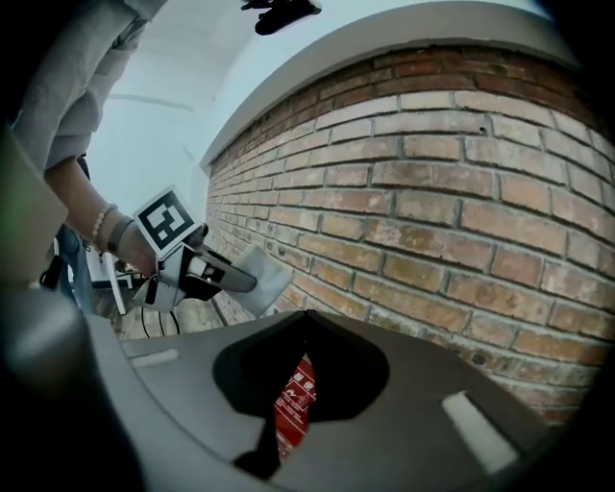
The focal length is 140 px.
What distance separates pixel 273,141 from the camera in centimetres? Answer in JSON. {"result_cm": 51.7}
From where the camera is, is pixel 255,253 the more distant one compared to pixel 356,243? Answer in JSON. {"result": false}
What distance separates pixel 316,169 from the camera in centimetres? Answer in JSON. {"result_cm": 37.4}
